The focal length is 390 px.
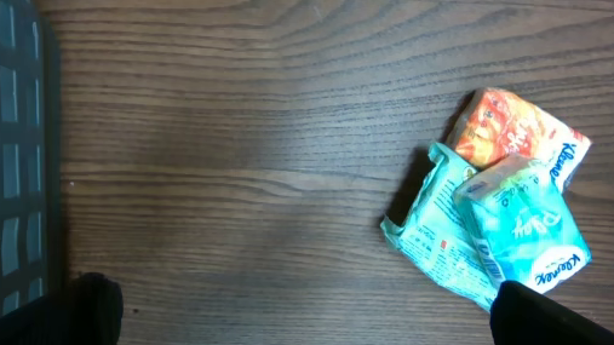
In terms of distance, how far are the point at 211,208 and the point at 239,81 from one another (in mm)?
88

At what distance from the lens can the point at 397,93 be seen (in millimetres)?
270

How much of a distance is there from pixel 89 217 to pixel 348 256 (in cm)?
17.7

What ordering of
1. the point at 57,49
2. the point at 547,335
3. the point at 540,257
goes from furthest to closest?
the point at 57,49
the point at 540,257
the point at 547,335

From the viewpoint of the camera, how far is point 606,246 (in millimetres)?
283

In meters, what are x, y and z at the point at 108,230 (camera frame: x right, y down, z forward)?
(-0.133, 0.039, 0.263)

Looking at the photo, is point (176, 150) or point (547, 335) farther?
point (176, 150)

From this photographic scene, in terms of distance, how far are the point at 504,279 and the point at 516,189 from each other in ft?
0.18

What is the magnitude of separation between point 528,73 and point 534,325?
245mm

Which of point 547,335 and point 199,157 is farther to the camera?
point 199,157

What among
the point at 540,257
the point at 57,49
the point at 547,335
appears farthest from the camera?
the point at 57,49

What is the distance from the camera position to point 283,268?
0.27 metres

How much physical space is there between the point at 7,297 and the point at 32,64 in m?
0.12

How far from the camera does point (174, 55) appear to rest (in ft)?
0.86

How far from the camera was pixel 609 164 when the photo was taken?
0.28 meters

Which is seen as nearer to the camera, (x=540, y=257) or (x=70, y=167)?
(x=540, y=257)

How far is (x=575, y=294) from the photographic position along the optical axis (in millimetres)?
283

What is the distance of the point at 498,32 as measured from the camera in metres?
0.27

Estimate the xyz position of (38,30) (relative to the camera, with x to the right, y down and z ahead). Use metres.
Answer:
(-0.149, -0.078, 0.211)

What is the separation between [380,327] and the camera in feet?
0.91

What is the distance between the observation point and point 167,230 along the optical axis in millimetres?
265

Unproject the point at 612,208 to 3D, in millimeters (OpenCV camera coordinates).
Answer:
(219, 26, 282)

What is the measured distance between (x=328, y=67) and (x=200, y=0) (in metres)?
0.10
